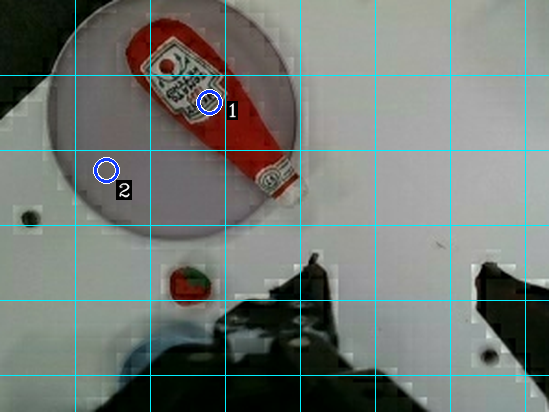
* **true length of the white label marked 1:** 7.6 cm
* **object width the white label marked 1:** 5.1 cm
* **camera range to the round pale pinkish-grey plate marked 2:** 58.4 cm
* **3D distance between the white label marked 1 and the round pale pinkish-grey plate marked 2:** 14.1 cm
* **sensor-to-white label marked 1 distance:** 52.8 cm
